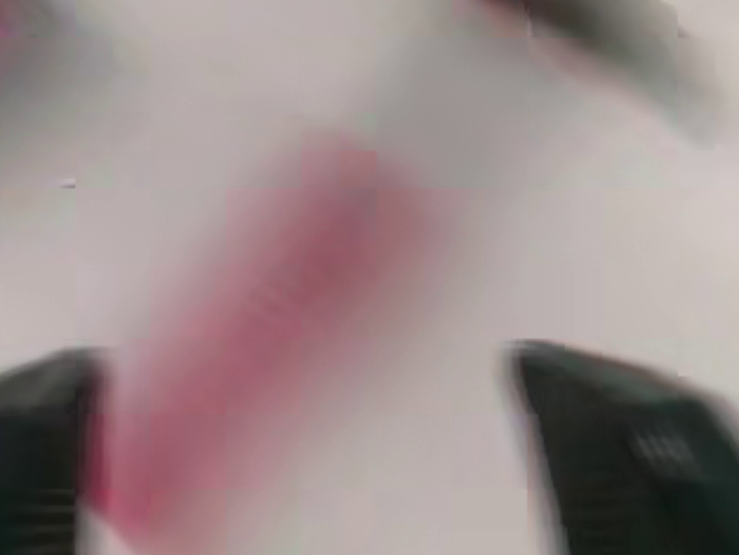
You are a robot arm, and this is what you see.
Query: depth of the spot at <3, 19>
Answer in cm. Format: JSON
Result: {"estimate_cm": 24.1}
Query: Is the spot at <613, 142> less than 46 centimetres out from the lens? Format: JSON
Result: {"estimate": true}
Query: Tell me if the spot at <262, 358> is beyond 31 centimetres from the camera. Format: JSON
Result: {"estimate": false}
Query: From this vantage point, how far off is the spot at <504, 85>? Answer in cm. Format: JSON
Result: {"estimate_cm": 23.7}
